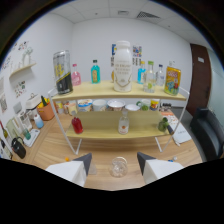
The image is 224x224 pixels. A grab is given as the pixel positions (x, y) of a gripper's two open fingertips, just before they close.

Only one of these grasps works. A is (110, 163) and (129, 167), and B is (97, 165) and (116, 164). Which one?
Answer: A

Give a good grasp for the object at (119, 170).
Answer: [[108, 166], [129, 167]]

